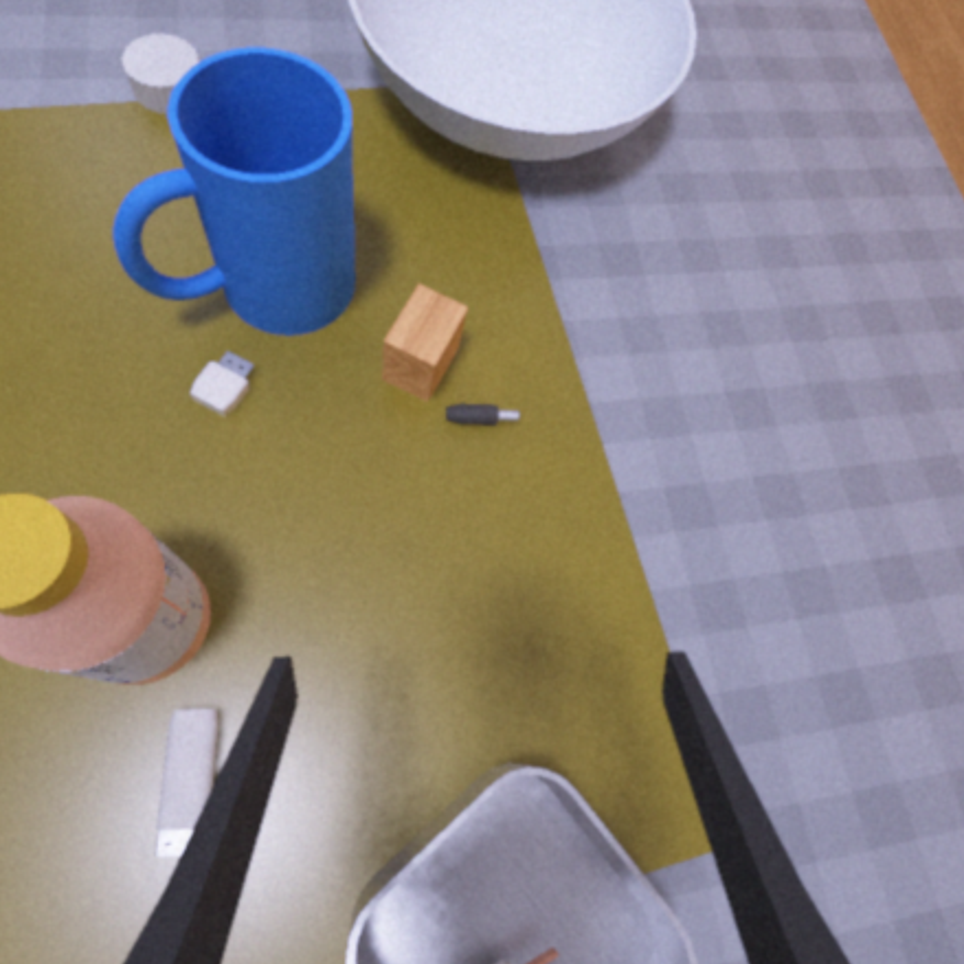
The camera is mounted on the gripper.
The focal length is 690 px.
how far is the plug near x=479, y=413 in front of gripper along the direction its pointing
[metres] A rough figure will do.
Still 0.19 m.

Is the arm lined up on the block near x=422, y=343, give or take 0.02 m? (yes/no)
no

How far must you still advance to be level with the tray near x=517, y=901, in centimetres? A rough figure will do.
5 cm in the pointing direction.

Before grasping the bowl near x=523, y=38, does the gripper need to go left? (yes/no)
no

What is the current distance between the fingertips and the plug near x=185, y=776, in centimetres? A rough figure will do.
It measures 16 cm.

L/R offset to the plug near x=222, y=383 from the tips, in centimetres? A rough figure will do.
I'd say 12 cm left.

